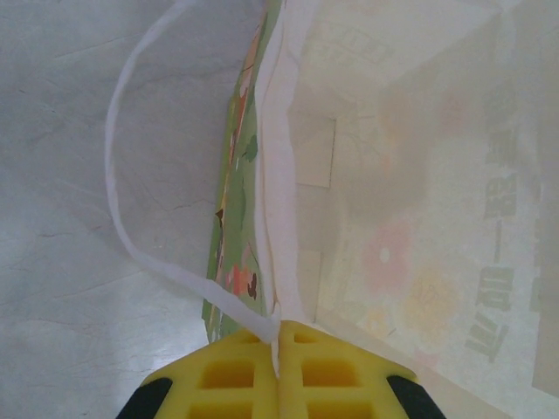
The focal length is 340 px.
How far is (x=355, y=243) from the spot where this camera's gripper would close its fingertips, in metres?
0.14

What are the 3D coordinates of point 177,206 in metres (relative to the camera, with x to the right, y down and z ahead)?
(-0.089, -0.004, 0.315)

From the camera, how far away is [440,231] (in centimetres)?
19.3

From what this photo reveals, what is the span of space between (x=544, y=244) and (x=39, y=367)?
0.37m

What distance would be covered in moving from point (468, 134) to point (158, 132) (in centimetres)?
24.8

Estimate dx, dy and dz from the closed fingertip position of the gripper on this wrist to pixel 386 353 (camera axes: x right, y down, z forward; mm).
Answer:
(63, 46, 102)

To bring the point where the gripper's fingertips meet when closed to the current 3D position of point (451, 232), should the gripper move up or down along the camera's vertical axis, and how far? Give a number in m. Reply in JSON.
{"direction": "up", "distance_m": 0.023}

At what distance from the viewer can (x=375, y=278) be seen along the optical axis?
213 mm

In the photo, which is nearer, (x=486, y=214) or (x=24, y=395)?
(x=486, y=214)

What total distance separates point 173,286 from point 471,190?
0.821 ft

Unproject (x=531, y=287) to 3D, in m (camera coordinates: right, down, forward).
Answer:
(0.124, 0.037, 0.164)

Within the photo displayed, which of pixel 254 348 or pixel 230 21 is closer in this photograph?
pixel 254 348

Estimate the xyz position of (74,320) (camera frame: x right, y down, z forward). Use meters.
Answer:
(-0.173, 0.095, 0.293)

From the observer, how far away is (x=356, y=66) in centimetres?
18.8

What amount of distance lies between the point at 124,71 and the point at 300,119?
0.18m

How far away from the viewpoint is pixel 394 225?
21.1 cm

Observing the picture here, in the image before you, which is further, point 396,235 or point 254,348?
point 396,235

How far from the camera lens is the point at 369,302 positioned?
0.691 feet

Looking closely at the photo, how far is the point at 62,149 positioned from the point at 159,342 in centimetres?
19.0

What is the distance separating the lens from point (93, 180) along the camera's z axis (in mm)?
299

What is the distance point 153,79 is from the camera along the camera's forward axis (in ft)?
1.02

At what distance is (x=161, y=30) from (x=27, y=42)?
4.35 inches

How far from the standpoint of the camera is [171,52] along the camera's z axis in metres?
0.32

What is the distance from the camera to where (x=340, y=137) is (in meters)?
0.23

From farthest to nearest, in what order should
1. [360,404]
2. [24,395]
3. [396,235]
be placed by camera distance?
[24,395] > [396,235] > [360,404]

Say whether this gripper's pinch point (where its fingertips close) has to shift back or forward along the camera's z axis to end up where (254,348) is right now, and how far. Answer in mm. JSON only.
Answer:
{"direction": "back", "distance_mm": 18}

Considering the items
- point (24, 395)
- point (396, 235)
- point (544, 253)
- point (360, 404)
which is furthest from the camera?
point (24, 395)
